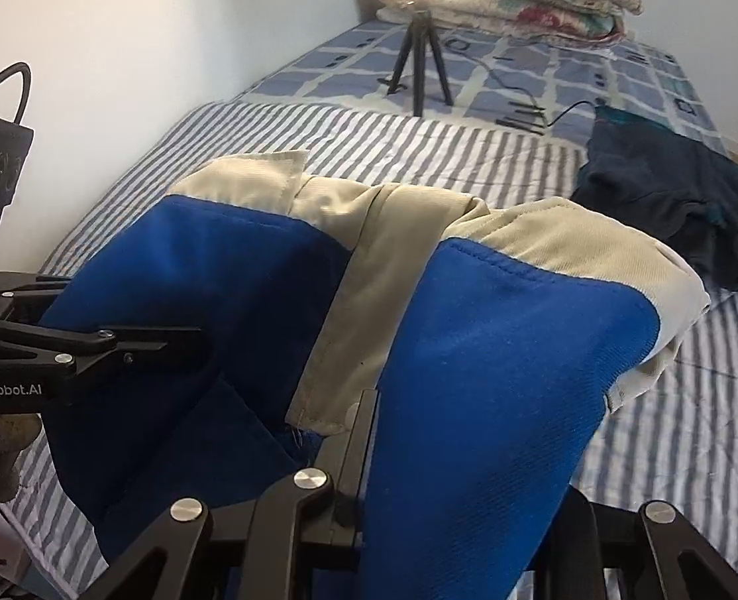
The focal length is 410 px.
Input: What distance is point (x=314, y=555) from the camera at in centimeters?
Output: 6.8cm
Input: Looking at this photo, is point (x=655, y=93) farther from the camera than point (x=263, y=323)? True or false?
Output: True
Input: Determine whether point (x=713, y=111) is positioned farther from the camera than point (x=355, y=128). True or false?
Output: True
Input: Check whether the distance from the camera to point (x=403, y=109) exceeds 100cm. True or false?
Output: False
